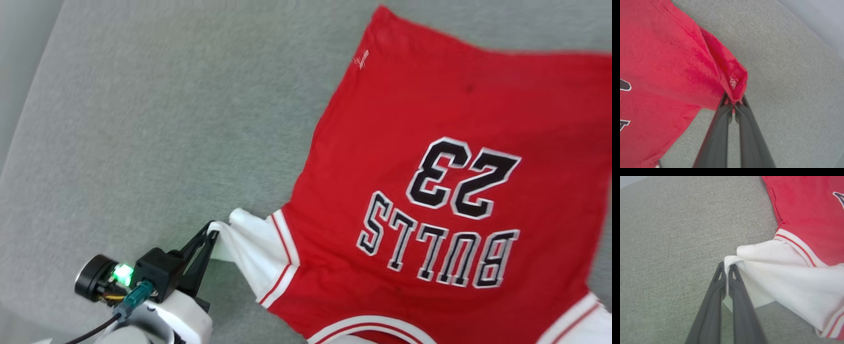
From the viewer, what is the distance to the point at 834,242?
11.9 cm

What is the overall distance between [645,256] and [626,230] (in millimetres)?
84

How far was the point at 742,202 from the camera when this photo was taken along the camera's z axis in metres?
0.172

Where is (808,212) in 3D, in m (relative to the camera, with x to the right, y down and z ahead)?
(0.099, -0.062, 0.142)

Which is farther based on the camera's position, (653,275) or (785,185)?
(785,185)

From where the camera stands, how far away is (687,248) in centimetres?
15.2

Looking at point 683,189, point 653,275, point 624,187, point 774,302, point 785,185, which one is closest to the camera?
point 774,302

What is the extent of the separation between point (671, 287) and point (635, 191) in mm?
283

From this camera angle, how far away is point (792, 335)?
4.24 inches

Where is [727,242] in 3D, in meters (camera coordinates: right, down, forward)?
(-0.005, -0.023, 0.147)

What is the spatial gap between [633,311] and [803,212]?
239 mm

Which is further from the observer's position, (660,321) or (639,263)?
(639,263)

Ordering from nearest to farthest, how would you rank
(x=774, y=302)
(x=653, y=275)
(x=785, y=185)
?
1. (x=774, y=302)
2. (x=653, y=275)
3. (x=785, y=185)

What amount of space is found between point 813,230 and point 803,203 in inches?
1.95

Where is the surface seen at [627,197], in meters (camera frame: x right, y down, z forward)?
(-0.240, -0.142, 0.249)

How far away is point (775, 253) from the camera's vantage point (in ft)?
0.403

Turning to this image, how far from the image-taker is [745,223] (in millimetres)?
155

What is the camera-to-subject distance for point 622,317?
129mm

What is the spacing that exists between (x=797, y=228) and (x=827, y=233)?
0.108ft

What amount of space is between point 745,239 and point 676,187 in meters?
0.193

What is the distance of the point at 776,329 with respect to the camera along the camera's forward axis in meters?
0.110

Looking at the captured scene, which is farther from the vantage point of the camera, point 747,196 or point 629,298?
point 747,196

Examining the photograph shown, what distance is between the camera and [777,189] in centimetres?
16.6
